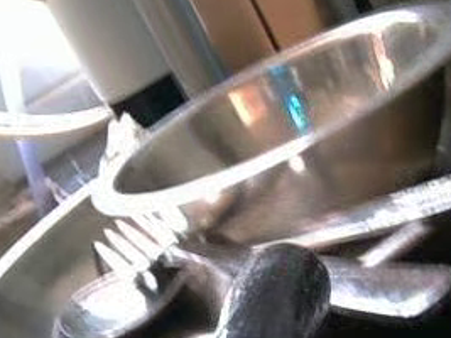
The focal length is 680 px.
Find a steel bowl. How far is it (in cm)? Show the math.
Location: (369, 139)
Opposite edges: (108, 213), (441, 78)
Size in pixels = sqrt((441 - 108)^2 + (213 - 78)^2) = 359 px
Physical size: about 9.9 cm
Distance = focal length * physical size / size in pixels = 680 * 9.9 / 359 = 18.8 cm
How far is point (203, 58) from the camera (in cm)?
36.1
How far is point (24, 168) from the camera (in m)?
0.480
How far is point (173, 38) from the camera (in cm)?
36.1
